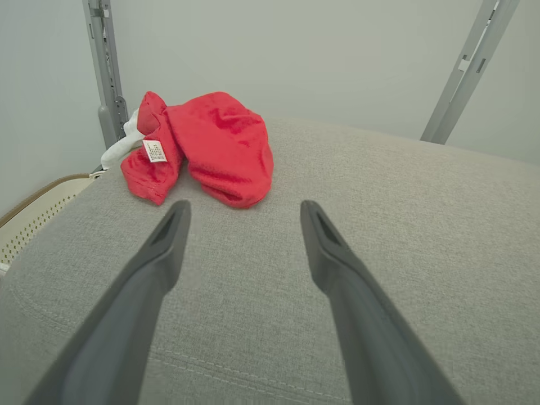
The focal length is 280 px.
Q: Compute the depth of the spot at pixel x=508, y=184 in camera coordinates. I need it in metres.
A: 0.428 metres
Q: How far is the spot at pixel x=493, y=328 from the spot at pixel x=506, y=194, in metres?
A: 0.238 metres
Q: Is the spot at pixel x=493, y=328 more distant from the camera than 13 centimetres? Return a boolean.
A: true
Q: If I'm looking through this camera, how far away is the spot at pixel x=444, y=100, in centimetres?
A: 78.8 centimetres
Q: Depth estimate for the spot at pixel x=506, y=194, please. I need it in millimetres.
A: 399 millimetres
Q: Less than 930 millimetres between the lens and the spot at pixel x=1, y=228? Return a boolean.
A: true
